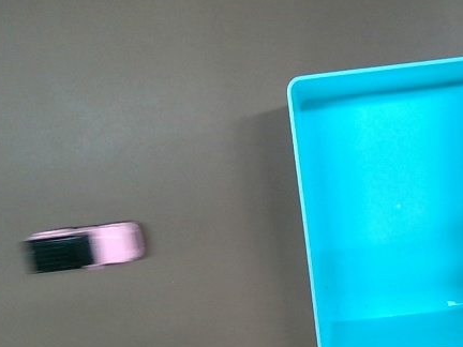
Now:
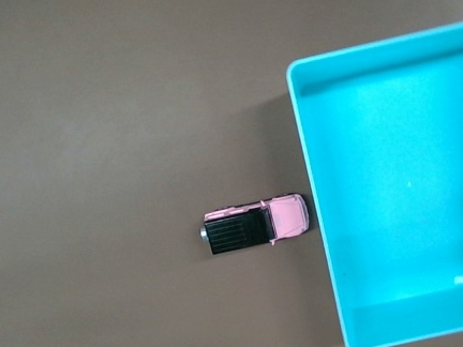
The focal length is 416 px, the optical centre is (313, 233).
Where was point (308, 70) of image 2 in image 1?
[308, 86]
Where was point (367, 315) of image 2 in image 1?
[345, 330]
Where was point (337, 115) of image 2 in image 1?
[335, 131]
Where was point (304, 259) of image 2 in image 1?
[289, 269]
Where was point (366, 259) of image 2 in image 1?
[349, 275]
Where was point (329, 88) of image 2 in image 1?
[330, 105]
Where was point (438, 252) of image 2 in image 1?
[421, 275]
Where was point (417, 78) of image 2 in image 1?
[416, 105]
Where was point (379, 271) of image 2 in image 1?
[362, 288]
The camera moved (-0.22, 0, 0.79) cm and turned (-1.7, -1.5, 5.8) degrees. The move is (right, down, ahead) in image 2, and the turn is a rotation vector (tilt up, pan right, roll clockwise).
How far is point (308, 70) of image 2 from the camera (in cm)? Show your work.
In image 1: (308, 86)
Lens distortion: small
Corrected for the turn = (308, 86) rotated by (1.7, 1.5, -5.8) degrees = (303, 73)
Shift in x = 303 - 308 = -5 px, too small to triangulate
Depth by eye ~ 43.0 cm
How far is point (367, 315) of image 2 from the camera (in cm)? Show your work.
In image 1: (345, 330)
Lens distortion: small
Corrected for the turn = (345, 330) rotated by (1.7, 1.5, -5.8) degrees = (365, 313)
Shift in x = 365 - 367 = -2 px, too small to triangulate
Depth by eye ~ 53.2 cm
